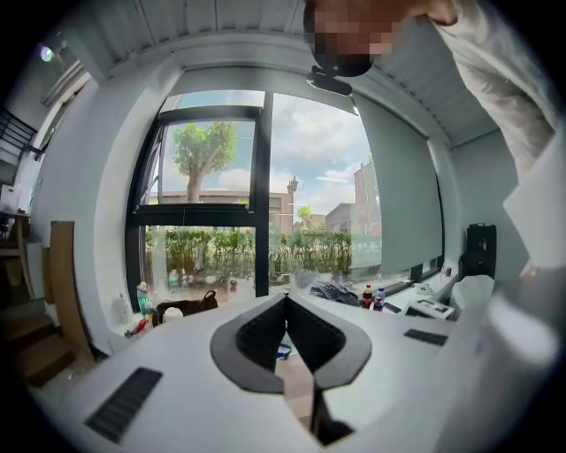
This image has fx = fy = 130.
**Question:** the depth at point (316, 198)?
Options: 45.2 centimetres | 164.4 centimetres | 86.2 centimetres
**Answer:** 86.2 centimetres

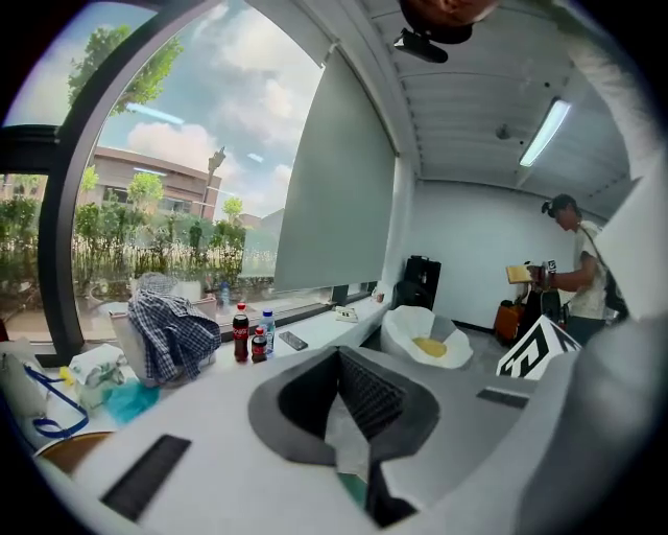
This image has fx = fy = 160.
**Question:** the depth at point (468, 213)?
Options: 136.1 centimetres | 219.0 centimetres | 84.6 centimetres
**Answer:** 219.0 centimetres

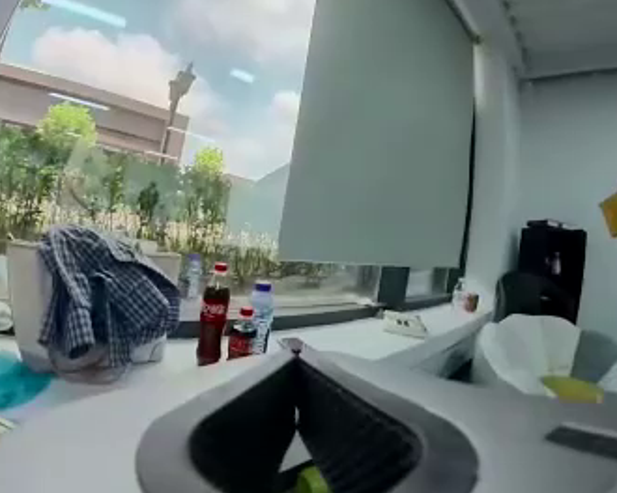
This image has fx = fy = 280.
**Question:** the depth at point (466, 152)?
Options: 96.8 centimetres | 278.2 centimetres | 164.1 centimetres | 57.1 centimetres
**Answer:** 164.1 centimetres

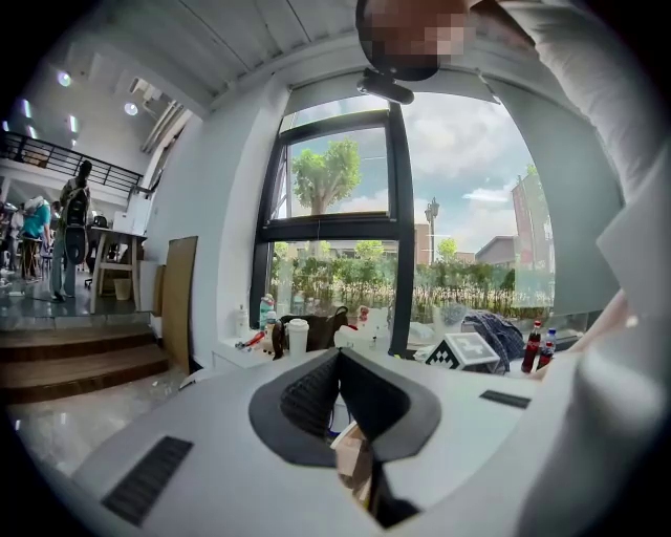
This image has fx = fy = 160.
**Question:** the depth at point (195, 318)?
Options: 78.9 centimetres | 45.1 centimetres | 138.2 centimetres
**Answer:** 78.9 centimetres

